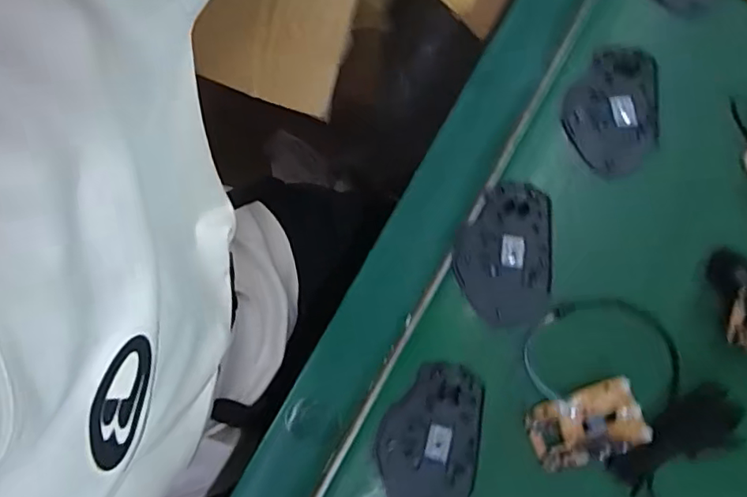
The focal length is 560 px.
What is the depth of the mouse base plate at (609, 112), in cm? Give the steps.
Opposite edges: (609, 47), (609, 178)
Real span ≈ 10.8 cm
Span in pixels = 178 − 47 = 131 px
Distance = focal length × real span / span in pixels = 560 × 10.8 / 131 = 46.2 cm
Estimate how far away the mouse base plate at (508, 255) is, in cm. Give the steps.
Opposite edges: (505, 181), (504, 329)
Real span ≈ 11.6 cm
Span in pixels = √((505 − 504)² + (329 − 181)²) = 148 px
Distance = focal length × real span / span in pixels = 560 × 11.6 / 148 = 43.9 cm
